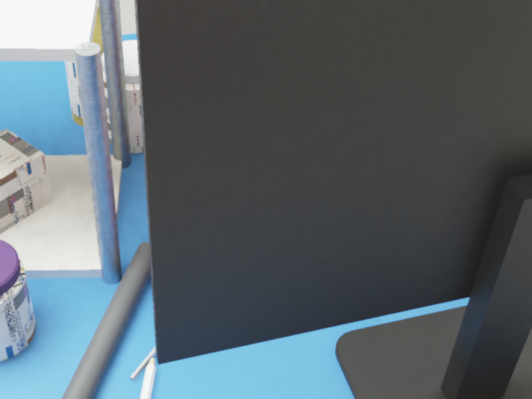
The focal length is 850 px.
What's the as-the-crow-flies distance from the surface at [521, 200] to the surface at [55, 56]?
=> 40.3 centimetres
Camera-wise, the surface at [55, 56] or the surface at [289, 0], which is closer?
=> The surface at [289, 0]
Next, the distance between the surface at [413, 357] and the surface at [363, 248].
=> 24.6 centimetres
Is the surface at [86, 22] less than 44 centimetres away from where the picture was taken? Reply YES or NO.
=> NO
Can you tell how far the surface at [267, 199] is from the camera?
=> 58.4 centimetres
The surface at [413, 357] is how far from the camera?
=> 85.2 centimetres
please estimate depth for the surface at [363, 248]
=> 65.0 centimetres
